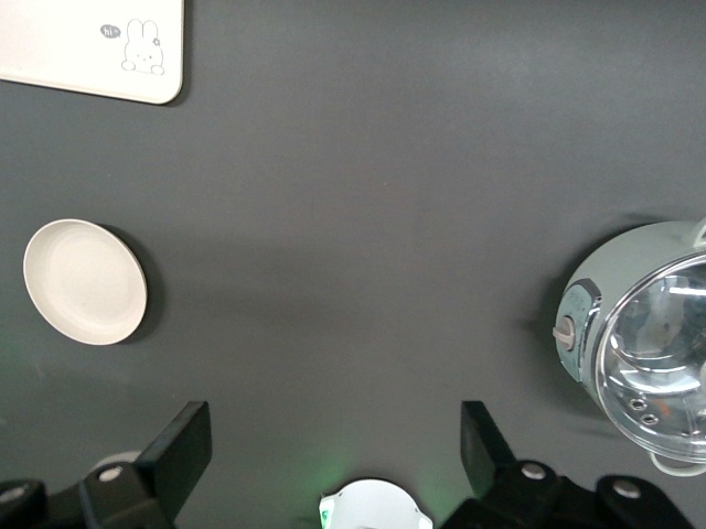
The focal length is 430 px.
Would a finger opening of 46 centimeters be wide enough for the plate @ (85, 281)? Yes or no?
Yes.
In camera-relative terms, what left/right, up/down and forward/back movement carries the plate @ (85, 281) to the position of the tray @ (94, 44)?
Right by 7.7 centimeters / up by 31.6 centimeters / back by 10.4 centimeters.
